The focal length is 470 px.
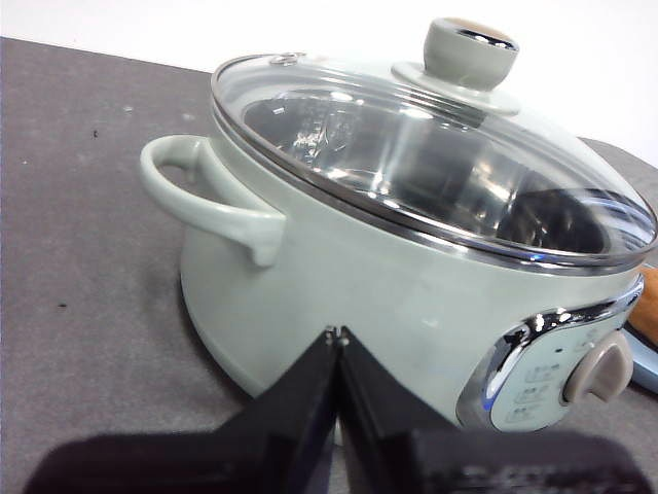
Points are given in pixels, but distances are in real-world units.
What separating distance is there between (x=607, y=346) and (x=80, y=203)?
13.88 inches

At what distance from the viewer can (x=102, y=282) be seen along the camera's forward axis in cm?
29.3

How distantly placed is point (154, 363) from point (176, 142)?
12.2 cm

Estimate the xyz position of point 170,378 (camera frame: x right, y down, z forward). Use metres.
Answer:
(-0.089, 0.070, 0.251)

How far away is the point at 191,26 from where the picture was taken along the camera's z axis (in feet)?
2.20

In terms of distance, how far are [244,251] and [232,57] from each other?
0.60 meters

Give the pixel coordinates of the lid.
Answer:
[432, 154]

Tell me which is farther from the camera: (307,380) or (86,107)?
(86,107)

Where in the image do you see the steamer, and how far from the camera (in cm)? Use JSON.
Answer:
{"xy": [339, 279], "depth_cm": 18.5}

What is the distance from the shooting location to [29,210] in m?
0.33

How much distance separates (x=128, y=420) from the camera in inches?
8.88

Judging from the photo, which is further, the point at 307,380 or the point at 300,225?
the point at 300,225

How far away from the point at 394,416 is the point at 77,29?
28.65 inches

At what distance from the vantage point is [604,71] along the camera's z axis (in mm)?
913

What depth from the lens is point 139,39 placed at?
66.0 centimetres

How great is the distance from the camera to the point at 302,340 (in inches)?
7.94

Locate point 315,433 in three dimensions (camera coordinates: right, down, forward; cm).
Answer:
(-0.4, 3.7, 9.2)

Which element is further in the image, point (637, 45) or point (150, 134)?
point (637, 45)

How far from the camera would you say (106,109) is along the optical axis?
1.637ft
